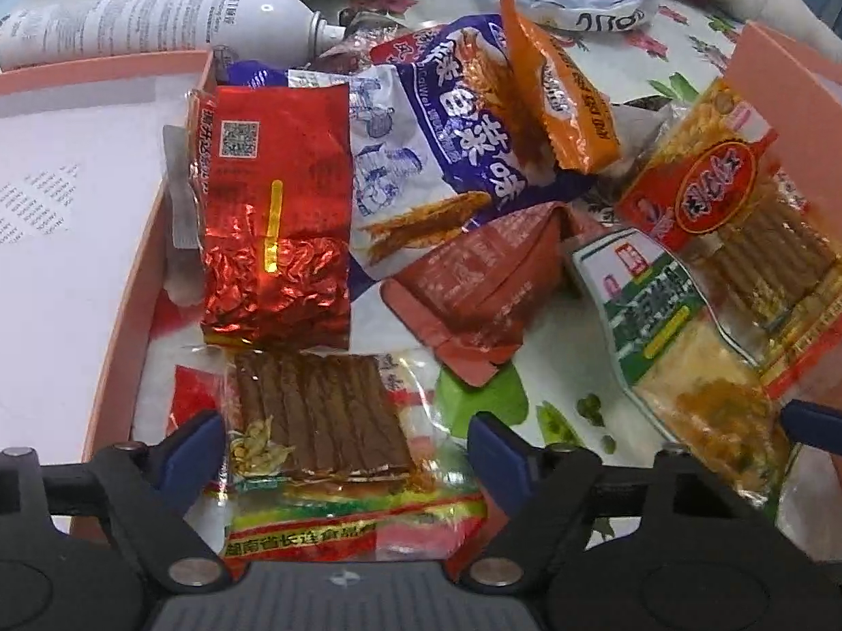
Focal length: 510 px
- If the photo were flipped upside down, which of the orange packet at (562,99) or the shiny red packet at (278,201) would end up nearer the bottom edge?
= the orange packet
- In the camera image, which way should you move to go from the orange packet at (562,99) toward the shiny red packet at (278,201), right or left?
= left
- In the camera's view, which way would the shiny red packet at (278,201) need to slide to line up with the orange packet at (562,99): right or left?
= right
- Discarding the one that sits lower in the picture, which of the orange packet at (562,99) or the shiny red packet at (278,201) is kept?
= the orange packet
